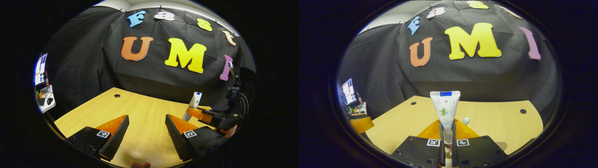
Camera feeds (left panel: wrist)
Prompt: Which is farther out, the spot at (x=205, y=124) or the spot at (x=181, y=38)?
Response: the spot at (x=181, y=38)

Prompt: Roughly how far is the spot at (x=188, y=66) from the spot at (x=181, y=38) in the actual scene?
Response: 30.1 centimeters

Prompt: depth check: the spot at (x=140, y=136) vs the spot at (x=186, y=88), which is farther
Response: the spot at (x=186, y=88)

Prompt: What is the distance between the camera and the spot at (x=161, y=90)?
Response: 65.0 centimeters

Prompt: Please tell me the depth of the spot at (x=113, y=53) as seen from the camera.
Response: 57.8 centimeters

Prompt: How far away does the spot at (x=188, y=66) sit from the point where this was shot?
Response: 54.8 centimeters

